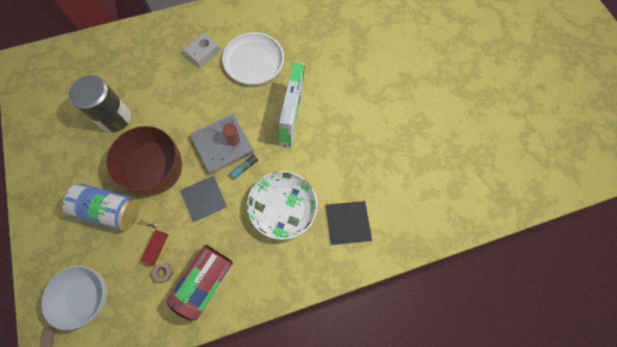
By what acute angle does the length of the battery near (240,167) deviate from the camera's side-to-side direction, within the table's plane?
Roughly 42 degrees
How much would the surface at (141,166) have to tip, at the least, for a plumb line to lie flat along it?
Roughly 90 degrees
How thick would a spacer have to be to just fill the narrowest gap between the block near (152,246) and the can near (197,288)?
Roughly 69 mm
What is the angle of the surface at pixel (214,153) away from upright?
Roughly 89 degrees
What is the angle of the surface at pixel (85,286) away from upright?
Roughly 90 degrees
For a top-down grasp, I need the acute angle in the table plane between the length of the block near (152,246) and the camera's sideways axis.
Roughly 72 degrees
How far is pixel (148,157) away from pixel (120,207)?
Roughly 142 mm
